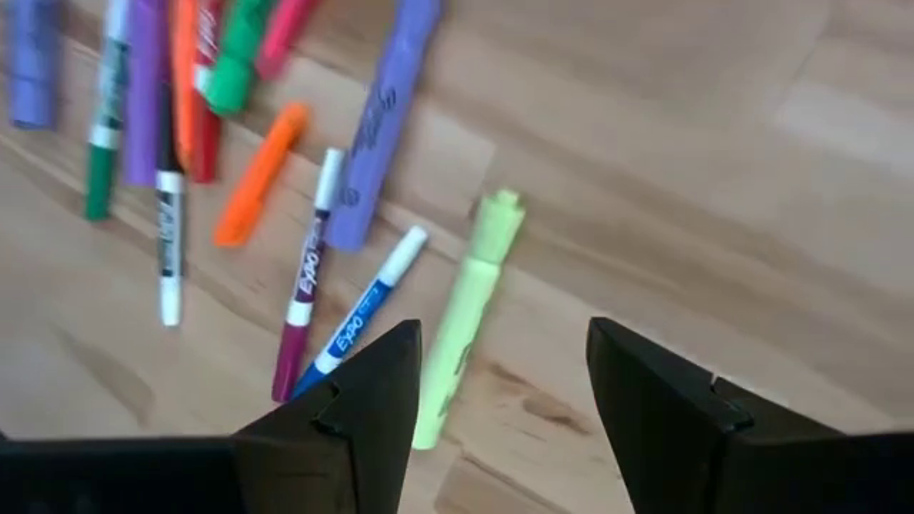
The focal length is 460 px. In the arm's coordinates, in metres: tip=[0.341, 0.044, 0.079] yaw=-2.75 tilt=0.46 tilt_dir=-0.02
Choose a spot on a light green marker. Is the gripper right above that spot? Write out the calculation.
Light green marker: pixel (466, 314)
Spot straight below the gripper: (581, 266)
Gap right in the picture ≈ -0.044 m
Gap up in the picture ≈ -0.022 m
Picture right, in the arm's axes = (cos(yaw), sin(yaw)) = (cos(-2.75), sin(-2.75)) = (-0.924, -0.382)
Picture up, in the arm's axes = (-sin(yaw), cos(yaw)) = (0.382, -0.924)
Move = gap right × picture right + gap up × picture up = -0.044 × (-0.924, -0.382) + (-0.022) × (0.382, -0.924) = (0.032, 0.037) m
Goal = tip + move = (0.341, 0.044) + (0.032, 0.037) = (0.373, 0.081) m
Distance to move = √(0.032² + 0.037²) = 0.049 m
Lined up (within 0.02 m)? 0.049 ≥ 0.02, so no
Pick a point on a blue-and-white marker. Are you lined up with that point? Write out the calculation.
Blue-and-white marker: pixel (360, 317)
Spot straight below the gripper: (581, 266)
Gap right in the picture ≈ -0.100 m
Gap up in the picture ≈ -0.031 m
Picture right, in the arm's axes = (cos(yaw), sin(yaw)) = (cos(-2.75), sin(-2.75)) = (-0.924, -0.382)
Picture up, in the arm's axes = (-sin(yaw), cos(yaw)) = (0.382, -0.924)
Move = gap right × picture right + gap up × picture up = -0.100 × (-0.924, -0.382) + (-0.031) × (0.382, -0.924) = (0.081, 0.067) m
Goal = tip + move = (0.341, 0.044) + (0.081, 0.067) = (0.422, 0.111) m
Distance to move = √(0.081² + 0.067²) = 0.105 m
Lined up (within 0.02 m)? 0.105 ≥ 0.02, so no
